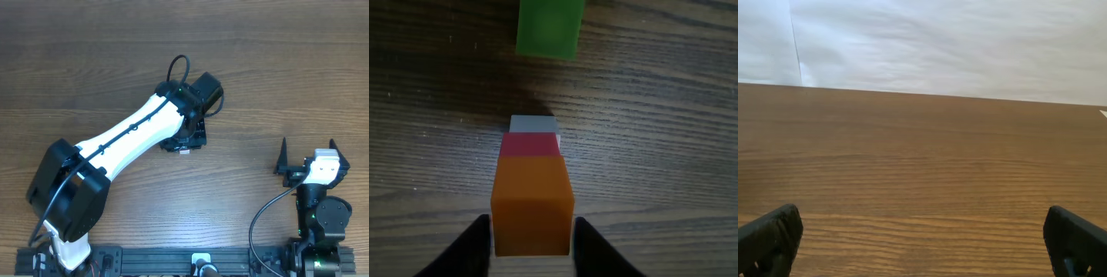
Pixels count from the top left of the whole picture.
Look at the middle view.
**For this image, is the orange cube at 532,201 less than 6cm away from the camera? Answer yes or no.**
no

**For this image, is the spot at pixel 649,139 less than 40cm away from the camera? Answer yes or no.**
yes

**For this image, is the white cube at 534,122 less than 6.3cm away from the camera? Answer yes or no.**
no

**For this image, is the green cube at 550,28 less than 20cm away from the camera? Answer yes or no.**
yes

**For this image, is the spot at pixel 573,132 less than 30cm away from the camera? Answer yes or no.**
yes

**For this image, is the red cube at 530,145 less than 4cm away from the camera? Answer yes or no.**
no

